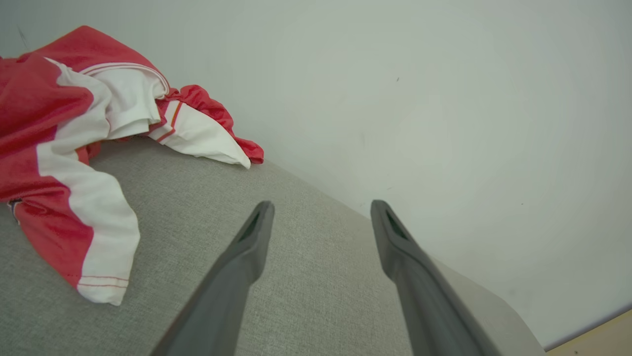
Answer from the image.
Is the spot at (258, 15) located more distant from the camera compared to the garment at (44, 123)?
Yes
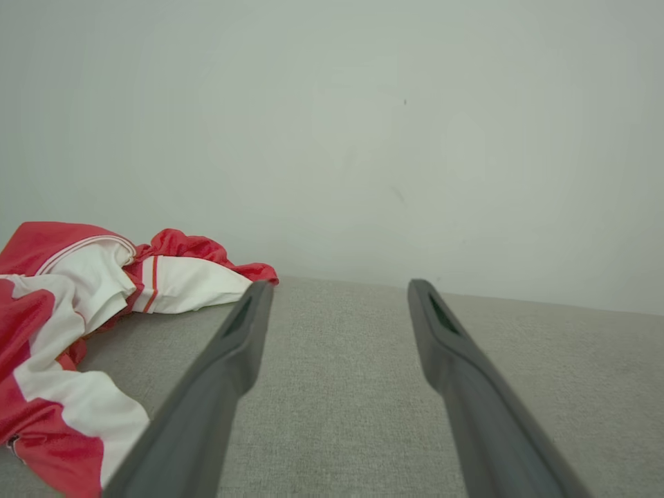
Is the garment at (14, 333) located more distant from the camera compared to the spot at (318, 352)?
No
